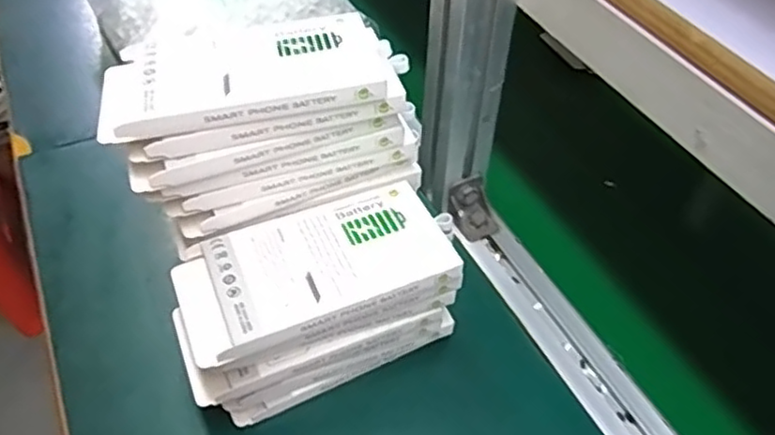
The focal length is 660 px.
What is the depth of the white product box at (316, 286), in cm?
37.7
